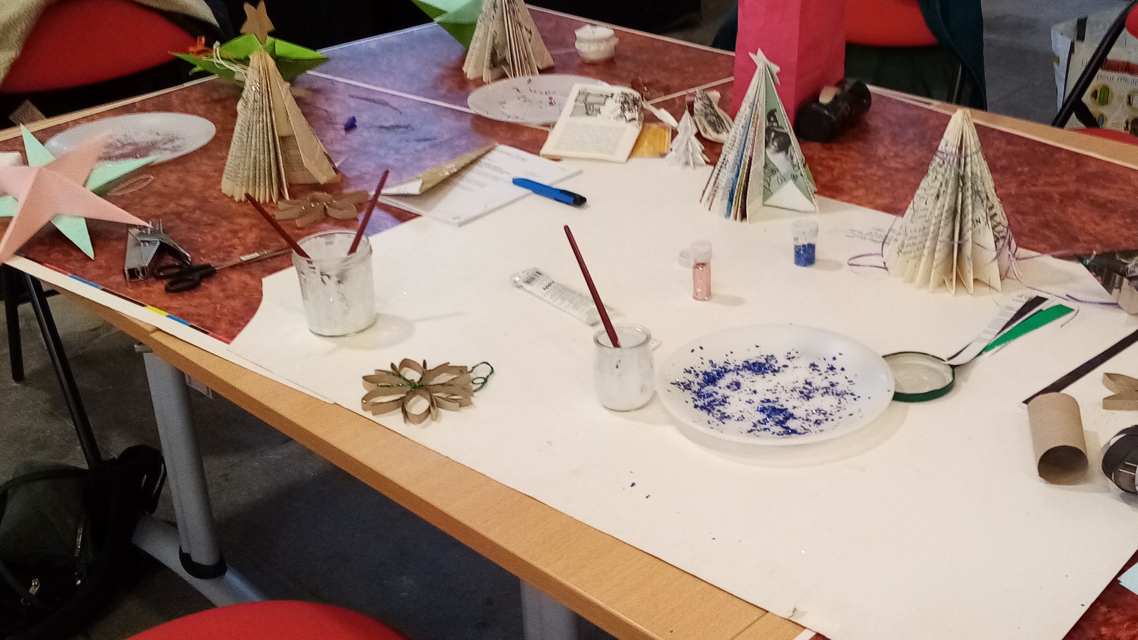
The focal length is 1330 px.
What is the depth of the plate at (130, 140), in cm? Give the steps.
Edge pixels: (48, 139), (211, 139)
Physical span: about 25.3 cm
Apparent span = 211 - 48 = 163 px
Distance from the camera = focal length * physical span / apparent span = 1330 * 25.3 / 163 = 206.4 cm
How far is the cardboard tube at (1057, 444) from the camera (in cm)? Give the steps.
Edge pixels: (1051, 393), (1065, 485)
Physical span: about 8.3 cm
Apparent span = sqrt((1065 - 1051)^2 + (485 - 393)^2) = 93 px
Distance from the camera = focal length * physical span / apparent span = 1330 * 8.3 / 93 = 118.7 cm
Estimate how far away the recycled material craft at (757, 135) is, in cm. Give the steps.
Edge pixels: (757, 51), (757, 207)
Physical span: about 19.9 cm
Apparent span = 207 - 51 = 156 px
Distance from the camera = focal length * physical span / apparent span = 1330 * 19.9 / 156 = 169.7 cm
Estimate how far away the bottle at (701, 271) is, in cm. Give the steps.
Edge pixels: (700, 240), (700, 301)
Physical span: about 7.0 cm
Apparent span = 301 - 240 = 61 px
Distance from the camera = focal length * physical span / apparent span = 1330 * 7.0 / 61 = 152.6 cm
